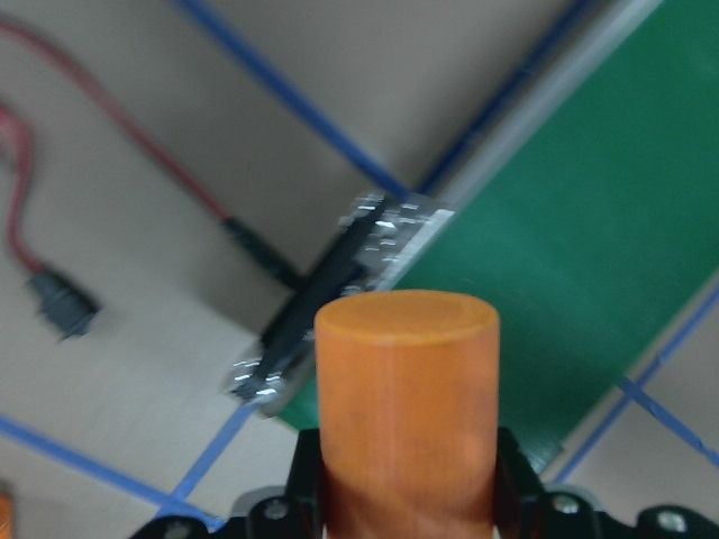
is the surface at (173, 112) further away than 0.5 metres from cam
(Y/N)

N

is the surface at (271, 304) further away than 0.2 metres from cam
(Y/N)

Y

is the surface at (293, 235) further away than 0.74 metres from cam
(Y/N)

N

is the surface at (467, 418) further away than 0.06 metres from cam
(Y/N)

Y

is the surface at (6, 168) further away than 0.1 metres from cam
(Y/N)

Y

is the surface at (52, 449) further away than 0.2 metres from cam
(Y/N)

Y

